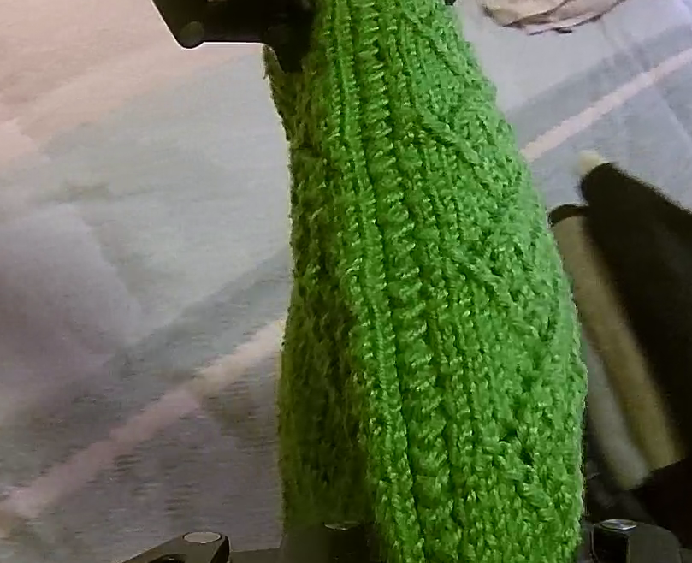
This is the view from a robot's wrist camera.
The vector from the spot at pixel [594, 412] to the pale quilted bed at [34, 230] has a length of 473 mm.
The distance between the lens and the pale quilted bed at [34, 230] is 485 mm.
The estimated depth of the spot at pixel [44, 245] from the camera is 484 mm.
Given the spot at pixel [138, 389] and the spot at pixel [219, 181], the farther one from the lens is the spot at pixel [219, 181].
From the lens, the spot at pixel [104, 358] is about 466 mm away.
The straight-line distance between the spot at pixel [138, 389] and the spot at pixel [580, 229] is 376 mm.
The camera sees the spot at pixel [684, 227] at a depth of 491 mm.
